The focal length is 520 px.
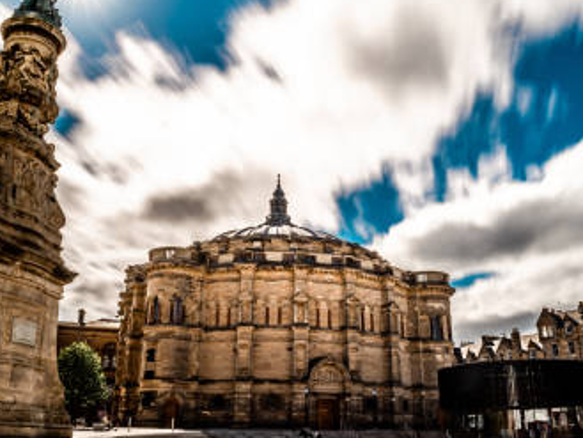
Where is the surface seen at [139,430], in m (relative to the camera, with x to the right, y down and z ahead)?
(-11.85, 16.46, 42.11)

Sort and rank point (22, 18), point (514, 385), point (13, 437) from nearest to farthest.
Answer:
point (13, 437), point (22, 18), point (514, 385)

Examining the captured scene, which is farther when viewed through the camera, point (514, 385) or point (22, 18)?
point (514, 385)

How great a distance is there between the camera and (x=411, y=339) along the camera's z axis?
5913 centimetres

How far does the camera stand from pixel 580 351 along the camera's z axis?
2793 inches

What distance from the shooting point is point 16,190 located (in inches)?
351

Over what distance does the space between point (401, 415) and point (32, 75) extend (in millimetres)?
51196

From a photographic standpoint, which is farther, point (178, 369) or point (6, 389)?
point (178, 369)

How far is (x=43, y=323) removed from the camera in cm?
897

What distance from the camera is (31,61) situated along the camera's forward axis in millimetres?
9655

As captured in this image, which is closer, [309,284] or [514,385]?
[514,385]

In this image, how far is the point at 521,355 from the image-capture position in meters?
79.4

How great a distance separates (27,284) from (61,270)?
0.78 meters

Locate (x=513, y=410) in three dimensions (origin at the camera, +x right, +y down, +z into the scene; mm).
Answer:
(18260, 15719, 43474)

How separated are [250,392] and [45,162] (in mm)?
42551

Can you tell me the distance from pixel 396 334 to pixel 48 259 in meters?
49.8

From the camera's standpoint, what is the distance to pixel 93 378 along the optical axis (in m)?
52.6

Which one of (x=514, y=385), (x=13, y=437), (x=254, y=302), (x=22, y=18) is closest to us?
(x=13, y=437)

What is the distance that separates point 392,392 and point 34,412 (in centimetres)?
4908

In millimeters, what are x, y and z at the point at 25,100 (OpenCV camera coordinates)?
(-4776, -2139, 9479)

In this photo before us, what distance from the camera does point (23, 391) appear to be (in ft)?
27.2

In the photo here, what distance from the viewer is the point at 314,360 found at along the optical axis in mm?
50280

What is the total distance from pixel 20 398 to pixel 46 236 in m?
2.63
